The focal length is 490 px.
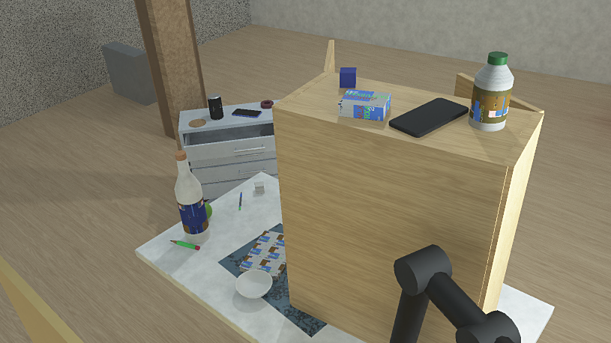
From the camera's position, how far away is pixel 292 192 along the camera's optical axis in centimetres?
105.4

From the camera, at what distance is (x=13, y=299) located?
1.180 metres

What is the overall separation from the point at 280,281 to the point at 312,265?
240 millimetres

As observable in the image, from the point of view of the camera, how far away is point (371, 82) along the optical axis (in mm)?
1042

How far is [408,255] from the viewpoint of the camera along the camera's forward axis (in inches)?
31.58

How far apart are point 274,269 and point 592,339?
1.363 meters

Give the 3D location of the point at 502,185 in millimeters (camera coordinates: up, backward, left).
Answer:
(-22, -769, -307)

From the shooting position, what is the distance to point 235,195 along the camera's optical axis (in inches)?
66.96

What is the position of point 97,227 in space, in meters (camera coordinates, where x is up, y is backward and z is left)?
(-0.300, -2.632, 1.113)

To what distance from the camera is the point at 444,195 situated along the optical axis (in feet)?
2.751

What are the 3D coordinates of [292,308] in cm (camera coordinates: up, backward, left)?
(-35.3, -126.3, 3.5)

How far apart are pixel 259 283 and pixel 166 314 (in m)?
0.949

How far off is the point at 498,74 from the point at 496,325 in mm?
391

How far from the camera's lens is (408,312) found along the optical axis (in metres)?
0.855

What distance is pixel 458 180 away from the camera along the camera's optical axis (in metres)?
0.810

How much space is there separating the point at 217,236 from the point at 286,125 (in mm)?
668

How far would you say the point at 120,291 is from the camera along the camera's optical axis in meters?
2.228

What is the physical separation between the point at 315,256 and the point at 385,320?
0.678 ft
